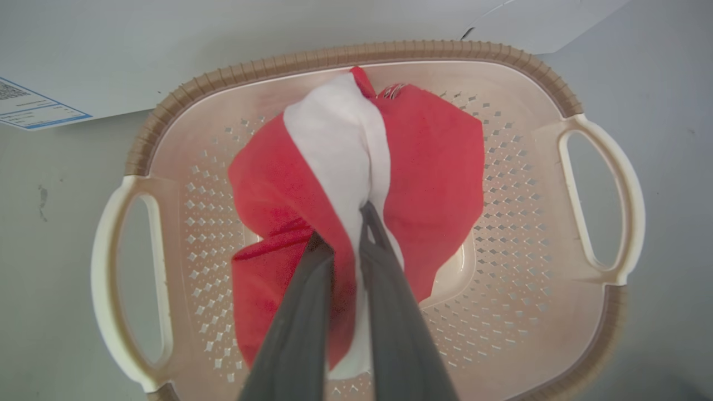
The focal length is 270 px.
The front-to-back separation from the point at (x=165, y=222) back to the point at (x=227, y=223) is 71 mm.
A string stretched from the point at (x=359, y=18) to the point at (x=173, y=360) would measure 267 mm.
The camera depth at the point at (x=173, y=360) is 163 mm.
The point at (x=85, y=235) appears at a camera distance of 297 mm.
The point at (x=359, y=18) sits 211 mm from the camera.
